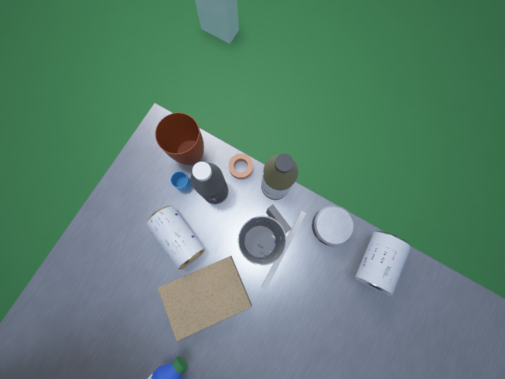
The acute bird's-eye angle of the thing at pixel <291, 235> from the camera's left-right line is 61 degrees.
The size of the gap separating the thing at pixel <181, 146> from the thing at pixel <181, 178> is 1.7 centimeters.
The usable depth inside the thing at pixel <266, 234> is 13.0 centimeters.
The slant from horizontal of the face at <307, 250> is 0 degrees.
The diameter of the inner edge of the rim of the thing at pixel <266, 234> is 8.1 centimeters.
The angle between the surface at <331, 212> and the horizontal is 0 degrees.
